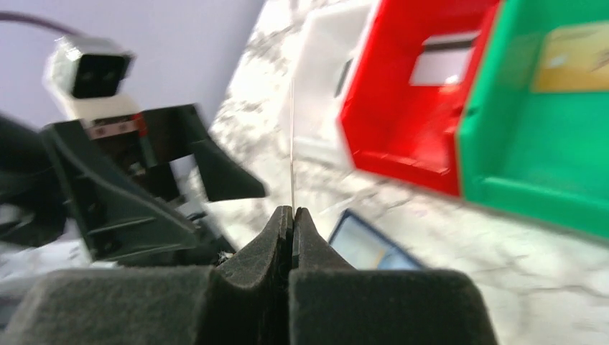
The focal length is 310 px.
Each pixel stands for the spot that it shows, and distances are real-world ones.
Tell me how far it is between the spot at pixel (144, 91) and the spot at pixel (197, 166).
approx. 17.8 in
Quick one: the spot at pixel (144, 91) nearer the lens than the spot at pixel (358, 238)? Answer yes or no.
no
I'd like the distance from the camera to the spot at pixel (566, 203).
approx. 7.7 in
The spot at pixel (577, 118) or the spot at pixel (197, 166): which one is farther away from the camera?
the spot at pixel (197, 166)
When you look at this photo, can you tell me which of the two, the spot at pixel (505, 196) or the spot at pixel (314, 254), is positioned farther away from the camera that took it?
the spot at pixel (505, 196)
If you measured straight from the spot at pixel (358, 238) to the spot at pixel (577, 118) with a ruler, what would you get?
approx. 8.4 in
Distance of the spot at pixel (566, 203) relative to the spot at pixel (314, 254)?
approx. 7.7 in
